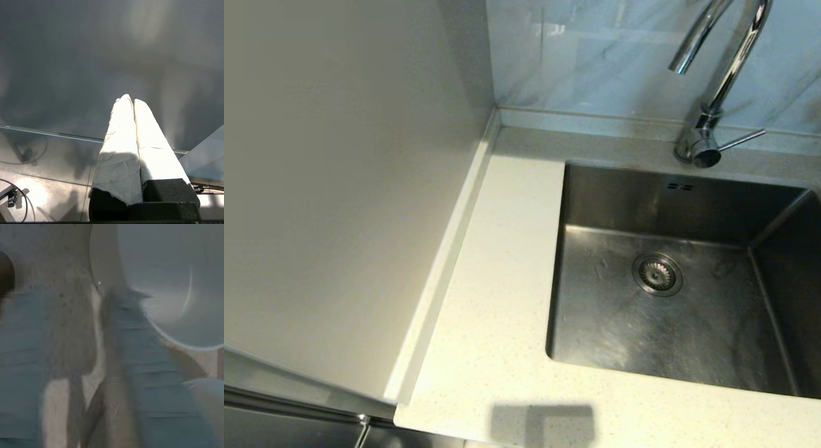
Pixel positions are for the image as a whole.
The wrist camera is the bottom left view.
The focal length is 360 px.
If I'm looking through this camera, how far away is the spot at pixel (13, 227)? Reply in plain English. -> 21.0 cm.
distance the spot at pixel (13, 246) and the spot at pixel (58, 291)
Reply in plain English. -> Looks like 4.1 cm.
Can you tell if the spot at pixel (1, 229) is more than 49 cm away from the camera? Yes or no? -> no
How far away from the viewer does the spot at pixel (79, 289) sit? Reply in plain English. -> Approximately 23.8 cm.
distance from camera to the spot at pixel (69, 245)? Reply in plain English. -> That's 23.4 cm.
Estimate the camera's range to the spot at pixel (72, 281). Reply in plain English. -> Roughly 23.5 cm.
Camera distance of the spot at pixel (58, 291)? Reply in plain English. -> It's roughly 23.1 cm from the lens.
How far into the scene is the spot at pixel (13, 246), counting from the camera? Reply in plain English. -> That's 21.1 cm.
